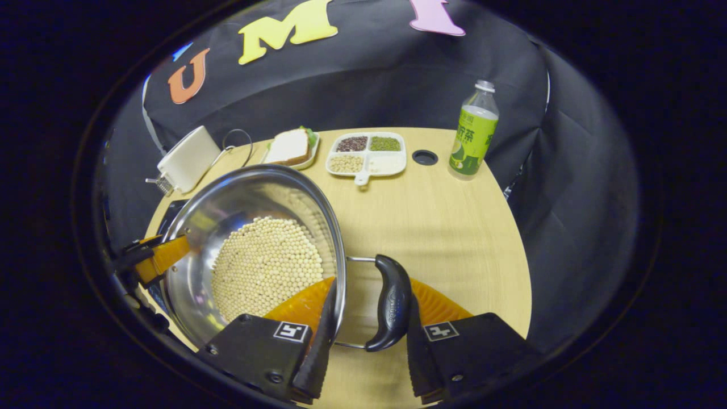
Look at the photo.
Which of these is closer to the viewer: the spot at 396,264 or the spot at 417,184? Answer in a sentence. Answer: That's the spot at 396,264.
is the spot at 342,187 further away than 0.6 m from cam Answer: no
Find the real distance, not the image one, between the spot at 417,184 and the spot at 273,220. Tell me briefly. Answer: Around 0.244 m, point to point.
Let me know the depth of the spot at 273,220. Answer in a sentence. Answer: It's roughly 0.232 m from the lens.
